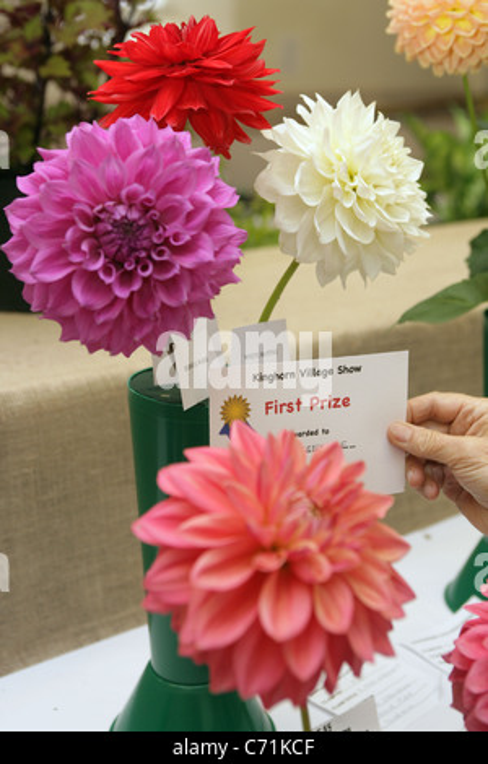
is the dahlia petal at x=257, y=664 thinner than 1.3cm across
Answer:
No.
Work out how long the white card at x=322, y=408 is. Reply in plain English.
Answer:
15.9cm or so.
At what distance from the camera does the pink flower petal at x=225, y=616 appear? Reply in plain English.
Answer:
It's roughly 77.4cm from the lens.
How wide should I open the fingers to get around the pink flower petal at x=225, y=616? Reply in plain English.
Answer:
About 3.2cm.
